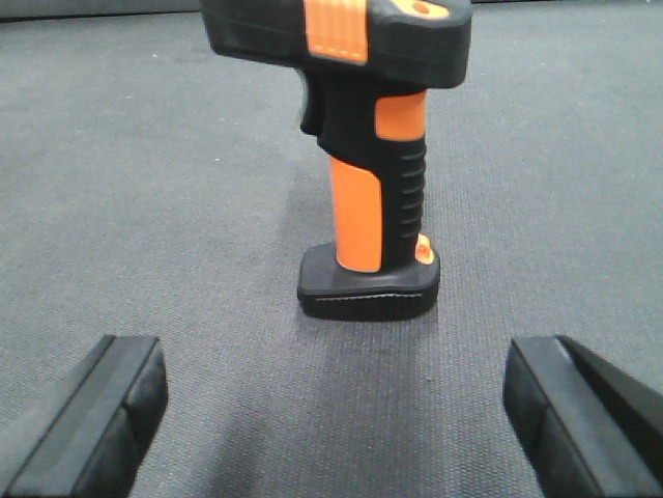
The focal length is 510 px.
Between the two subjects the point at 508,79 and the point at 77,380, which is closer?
the point at 77,380

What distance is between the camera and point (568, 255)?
32.1 centimetres

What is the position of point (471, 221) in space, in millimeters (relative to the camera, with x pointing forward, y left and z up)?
(353, -97, 8)

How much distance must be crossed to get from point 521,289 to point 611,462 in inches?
9.27

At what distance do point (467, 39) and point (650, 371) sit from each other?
18.1 centimetres

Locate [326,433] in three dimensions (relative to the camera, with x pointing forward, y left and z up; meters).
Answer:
(0.231, 0.002, -0.090)

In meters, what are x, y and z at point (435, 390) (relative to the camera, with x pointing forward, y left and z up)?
(0.247, -0.050, -0.076)

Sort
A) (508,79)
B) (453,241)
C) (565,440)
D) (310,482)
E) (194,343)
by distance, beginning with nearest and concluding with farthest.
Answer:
(565,440) → (310,482) → (194,343) → (453,241) → (508,79)

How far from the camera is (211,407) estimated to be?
0.24 meters

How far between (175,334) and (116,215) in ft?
0.44

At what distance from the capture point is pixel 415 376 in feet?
0.83

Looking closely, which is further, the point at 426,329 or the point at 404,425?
the point at 426,329

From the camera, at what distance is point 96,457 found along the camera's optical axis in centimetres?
7.8

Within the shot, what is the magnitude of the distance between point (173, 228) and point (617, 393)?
0.32m

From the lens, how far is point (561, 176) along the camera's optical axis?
0.39 m

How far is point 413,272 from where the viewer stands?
28.3 centimetres

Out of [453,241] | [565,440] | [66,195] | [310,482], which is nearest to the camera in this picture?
[565,440]

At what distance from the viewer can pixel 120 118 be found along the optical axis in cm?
50.3

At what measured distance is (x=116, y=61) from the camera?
24.84 inches

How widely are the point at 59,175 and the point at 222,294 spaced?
8.35 inches

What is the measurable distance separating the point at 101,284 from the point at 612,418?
0.979 feet

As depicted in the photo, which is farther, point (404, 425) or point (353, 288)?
point (353, 288)

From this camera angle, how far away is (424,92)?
0.756ft
